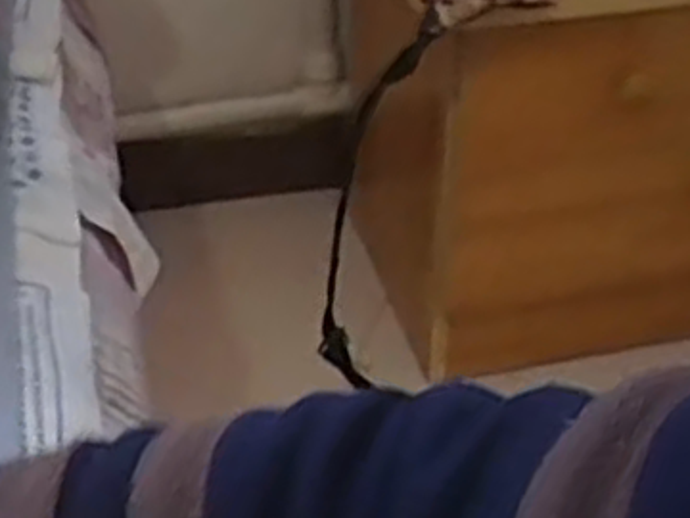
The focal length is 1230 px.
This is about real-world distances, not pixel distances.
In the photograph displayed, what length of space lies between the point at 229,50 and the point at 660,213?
0.588m

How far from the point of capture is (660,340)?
1.344 m

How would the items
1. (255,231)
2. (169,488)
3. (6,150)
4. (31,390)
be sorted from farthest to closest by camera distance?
1. (255,231)
2. (6,150)
3. (31,390)
4. (169,488)

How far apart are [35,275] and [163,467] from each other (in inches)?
15.66

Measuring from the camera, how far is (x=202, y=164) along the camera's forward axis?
145.8 centimetres

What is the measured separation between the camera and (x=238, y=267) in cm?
148.3

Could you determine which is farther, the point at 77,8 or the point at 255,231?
the point at 255,231

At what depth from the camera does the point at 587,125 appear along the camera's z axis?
44.19 inches

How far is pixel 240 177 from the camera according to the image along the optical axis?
146.4cm

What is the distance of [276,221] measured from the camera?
1.483 metres

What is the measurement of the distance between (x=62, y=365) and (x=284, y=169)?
2.609 ft

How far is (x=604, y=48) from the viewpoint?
1059mm

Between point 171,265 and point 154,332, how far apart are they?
8.2cm

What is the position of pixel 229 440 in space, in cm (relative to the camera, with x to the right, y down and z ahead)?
(-3.3, 5.1, 34.8)

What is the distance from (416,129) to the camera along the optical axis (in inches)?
53.15

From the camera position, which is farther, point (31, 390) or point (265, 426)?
point (31, 390)

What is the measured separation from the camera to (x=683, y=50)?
1101mm

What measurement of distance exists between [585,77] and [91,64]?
43.1cm

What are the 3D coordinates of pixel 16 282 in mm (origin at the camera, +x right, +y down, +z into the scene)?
(-189, 14, 713)

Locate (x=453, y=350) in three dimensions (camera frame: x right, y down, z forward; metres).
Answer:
(0.111, 0.093, 1.254)

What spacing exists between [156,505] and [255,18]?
1187 millimetres

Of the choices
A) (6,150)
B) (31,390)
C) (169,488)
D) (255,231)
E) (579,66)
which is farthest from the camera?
(255,231)
